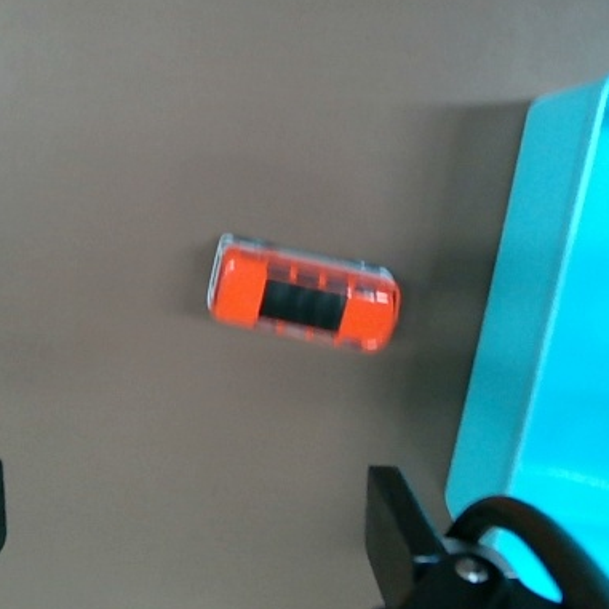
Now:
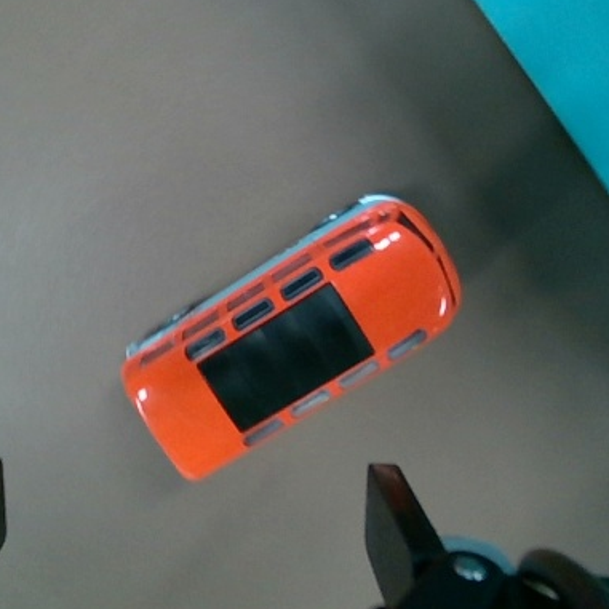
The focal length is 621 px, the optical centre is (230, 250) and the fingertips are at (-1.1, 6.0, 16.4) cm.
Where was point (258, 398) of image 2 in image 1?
[278, 312]
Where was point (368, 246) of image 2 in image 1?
[371, 294]
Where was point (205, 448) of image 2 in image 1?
[238, 313]
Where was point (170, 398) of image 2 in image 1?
[241, 278]
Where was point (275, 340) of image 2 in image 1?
[307, 297]
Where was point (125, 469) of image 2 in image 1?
[167, 287]
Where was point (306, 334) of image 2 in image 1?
[320, 305]
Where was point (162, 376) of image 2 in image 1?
[246, 266]
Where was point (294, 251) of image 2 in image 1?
[342, 267]
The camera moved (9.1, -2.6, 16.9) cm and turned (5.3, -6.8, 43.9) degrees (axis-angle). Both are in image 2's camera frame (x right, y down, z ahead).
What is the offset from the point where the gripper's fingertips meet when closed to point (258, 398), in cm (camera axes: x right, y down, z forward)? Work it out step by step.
Match in image 1: (278, 312)
Lens distortion: small
Without the rotation = (278, 312) rotated by (-5.3, 6.8, -43.9) degrees = (399, 287)
Disparity in x = 399 - 258 = 141 px
Pixels from centre = 399 - 230 = 169 px
Depth = (focal length * move right - pixels from centre * move ahead) / disparity = (621 * 9.1 - 169 * 16.9) / 141 = (5651.1 - 2856.1) / 141 = 2795 / 141 = 19.8 cm
Right of the camera = (x - centre x) * depth / focal length = (258 - 230) * 19.8 / 621 = 0.9 cm
Down from the camera = (y - centre y) * depth / focal length = (398 - 250) * 19.8 / 621 = 4.7 cm
From the fingertips = (right, down, depth) - fingertips = (0.9, 4.7, 19.8) - (-1.1, 6.0, 16.4) = (2.0, -1.3, 3.4) cm
Between the fingers? no
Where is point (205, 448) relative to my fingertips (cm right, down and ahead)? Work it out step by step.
Match in image 1: (238, 313)
Lens distortion: small
Without the rotation = (238, 313) rotated by (-5.3, 6.8, -43.9) degrees = (370, 316)
Disparity in x = 370 - 205 = 165 px
Pixels from centre = 370 - 230 = 140 px
Depth = (focal length * move right - pixels from centre * move ahead) / disparity = (621 * 9.1 - 140 * 16.9) / 165 = (5651.1 - 2366) / 165 = 3285.1 / 165 = 19.9 cm
Right of the camera = (x - centre x) * depth / focal length = (205 - 230) * 19.9 / 621 = -0.8 cm
Down from the camera = (y - centre y) * depth / focal length = (448 - 250) * 19.9 / 621 = 6.3 cm
From the fingertips = (right, down, depth) - fingertips = (-0.8, 6.3, 19.9) - (-1.1, 6.0, 16.4) = (0.3, 0.3, 3.5) cm
Between the fingers? no
